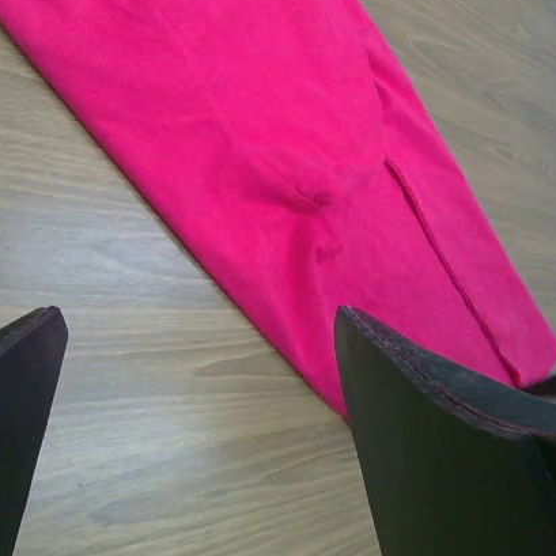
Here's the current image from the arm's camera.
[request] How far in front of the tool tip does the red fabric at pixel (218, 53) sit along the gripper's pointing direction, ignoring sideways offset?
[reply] 0.219 metres
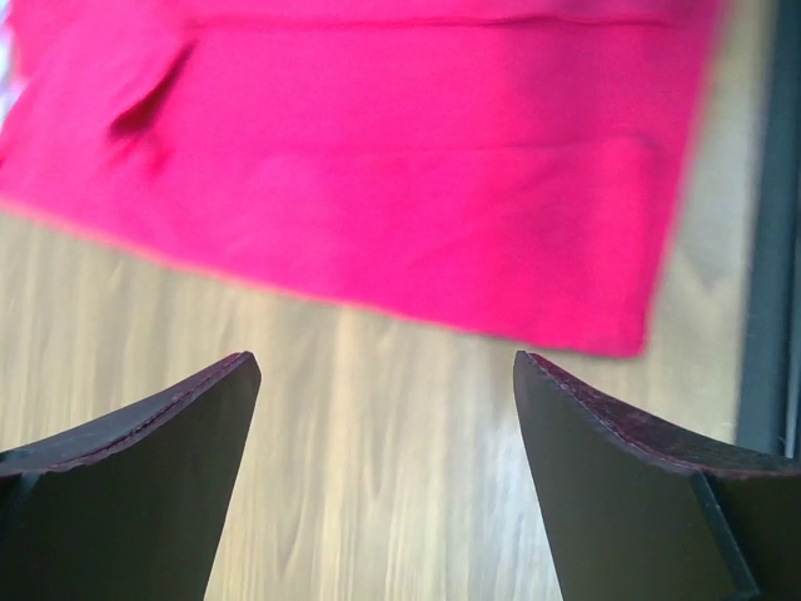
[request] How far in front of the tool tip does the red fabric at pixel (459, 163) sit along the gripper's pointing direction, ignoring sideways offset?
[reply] 0.158 metres
